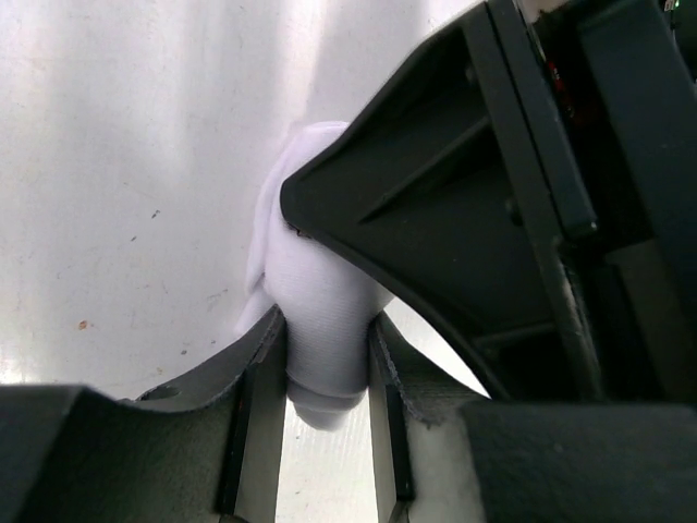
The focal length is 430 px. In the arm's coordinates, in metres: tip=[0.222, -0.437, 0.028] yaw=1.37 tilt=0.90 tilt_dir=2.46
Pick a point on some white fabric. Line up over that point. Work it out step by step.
White fabric: at (328, 300)
Spot straight below the gripper: (307, 304)
Offset right in the picture ≈ -0.011 m (as if seen from straight overhead; perspective puts the point's pixel right of the landing spot)
Offset up in the picture ≈ 0.010 m
Picture right, in the arm's axes = (cos(yaw), sin(yaw)) = (cos(1.37), sin(1.37)) = (0.199, 0.980)
Picture up, in the arm's axes = (-sin(yaw), cos(yaw)) = (-0.980, 0.199)
Move = offset right · picture right + offset up · picture up = -0.011 · (0.199, 0.980) + 0.010 · (-0.980, 0.199) = (-0.012, -0.009) m
Goal = tip + move = (0.222, -0.437) + (-0.012, -0.009) = (0.210, -0.446) m
Distance to move = √((-0.012)² + (-0.009)²) = 0.015 m
Already lined up (within 0.02 m)? 0.015 < 0.02, so yes
